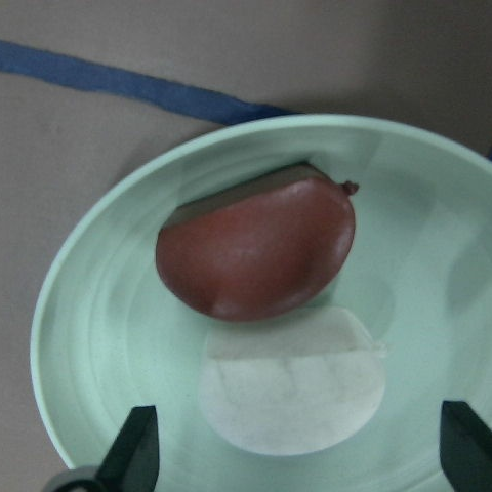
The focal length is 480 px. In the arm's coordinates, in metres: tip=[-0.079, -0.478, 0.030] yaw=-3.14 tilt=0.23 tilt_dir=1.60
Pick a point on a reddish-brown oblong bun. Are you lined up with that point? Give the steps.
Reddish-brown oblong bun: at (248, 251)
Spot straight below the gripper: (295, 418)
Gap right in the image ≈ -0.014 m
Gap up in the image ≈ 0.060 m
Image right, in the arm's axes = (cos(yaw), sin(yaw)) = (cos(-3.14), sin(-3.14)) = (-1.000, -0.002)
Image up, in the arm's axes = (-sin(yaw), cos(yaw)) = (0.002, -1.000)
Move = gap right × image right + gap up × image up = -0.014 × (-1.000, -0.002) + 0.060 × (0.002, -1.000) = (0.014, -0.060) m
Target = tip + move = (-0.079, -0.478) + (0.014, -0.060) = (-0.065, -0.538) m
Distance to move = √(0.014² + (-0.060)²) = 0.062 m
Lined up (within 0.02 m)? 0.062 ≥ 0.02, so no
